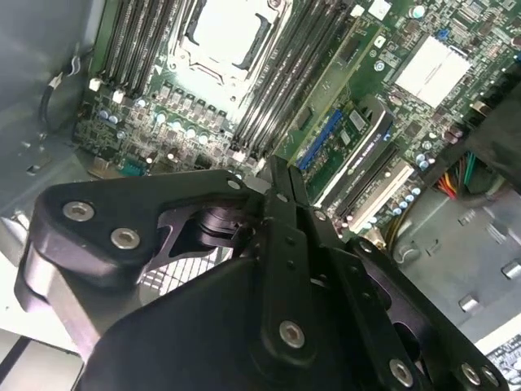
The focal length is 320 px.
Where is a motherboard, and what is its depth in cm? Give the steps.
Location: (359, 90)
Edge pixels: (79, 118), (475, 118)
Span in the image = 475 − 79 = 396 px
True span ≈ 34.9 cm
Distance = focal length × true span / span in the image = 320 × 34.9 / 396 = 28.2 cm
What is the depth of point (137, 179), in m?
0.094
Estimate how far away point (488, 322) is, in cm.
21.5
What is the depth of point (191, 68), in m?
0.267
